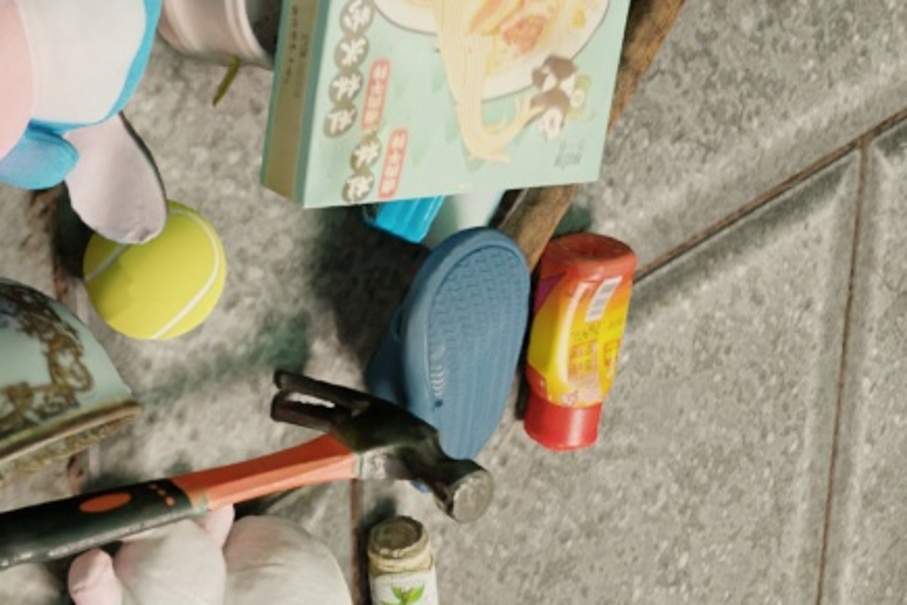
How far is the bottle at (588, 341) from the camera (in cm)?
119.6
